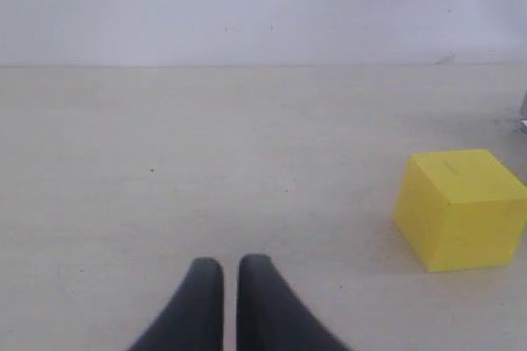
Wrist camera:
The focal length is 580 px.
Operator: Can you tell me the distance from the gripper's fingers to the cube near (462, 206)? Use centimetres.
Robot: The gap from the gripper tips to the cube near (462, 206) is around 28.3 cm.
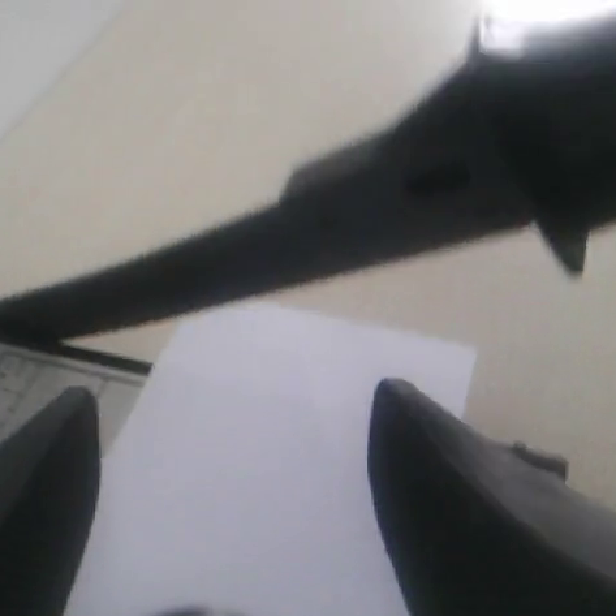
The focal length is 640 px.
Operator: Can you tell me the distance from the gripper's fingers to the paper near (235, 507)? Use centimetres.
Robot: The gap from the gripper tips to the paper near (235, 507) is around 8.7 cm.
